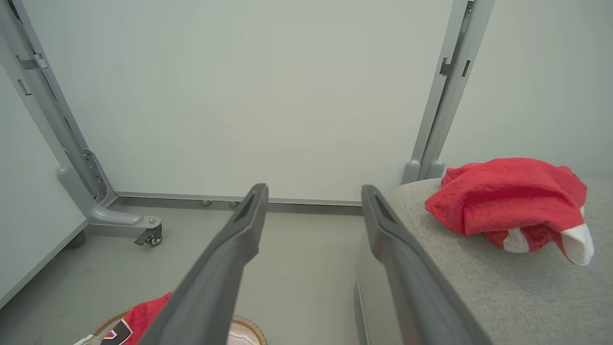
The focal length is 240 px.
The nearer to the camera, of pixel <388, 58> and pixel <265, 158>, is pixel <388, 58>.
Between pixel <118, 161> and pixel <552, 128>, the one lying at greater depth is pixel <118, 161>.
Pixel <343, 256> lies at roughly 66.5 cm from the camera.
